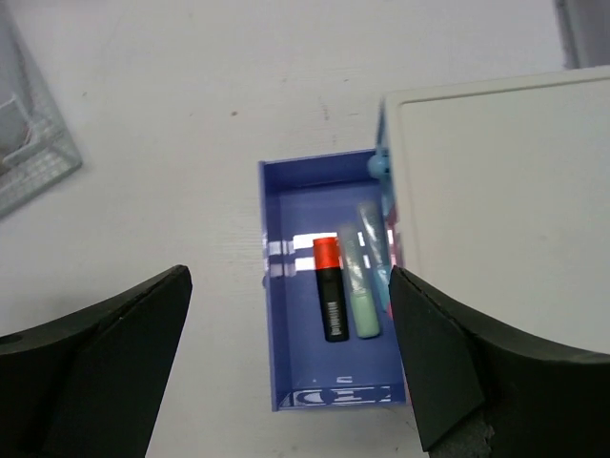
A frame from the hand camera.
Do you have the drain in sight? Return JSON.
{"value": false}

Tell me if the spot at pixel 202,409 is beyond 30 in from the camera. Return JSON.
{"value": false}

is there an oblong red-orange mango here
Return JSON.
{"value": false}

